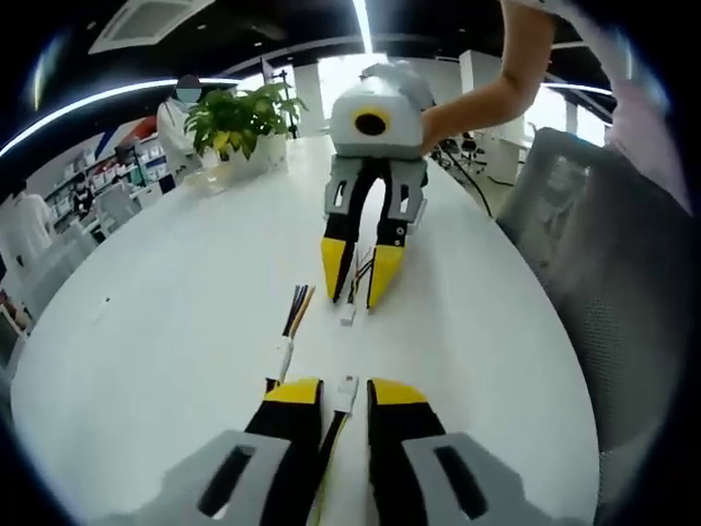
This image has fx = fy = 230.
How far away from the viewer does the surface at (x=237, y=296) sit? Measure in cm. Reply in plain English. Depth: 20.8 cm.
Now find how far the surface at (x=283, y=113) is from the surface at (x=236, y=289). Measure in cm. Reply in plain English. ~61.2 cm
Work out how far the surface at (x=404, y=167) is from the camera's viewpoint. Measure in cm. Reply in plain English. Estimated at 18.1 cm.
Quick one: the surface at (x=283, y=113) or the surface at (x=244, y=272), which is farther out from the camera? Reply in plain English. Farther: the surface at (x=283, y=113)
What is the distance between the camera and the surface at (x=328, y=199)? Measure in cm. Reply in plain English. That's 19.3 cm.
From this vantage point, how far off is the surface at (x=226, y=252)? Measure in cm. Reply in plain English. It's about 27.8 cm away.
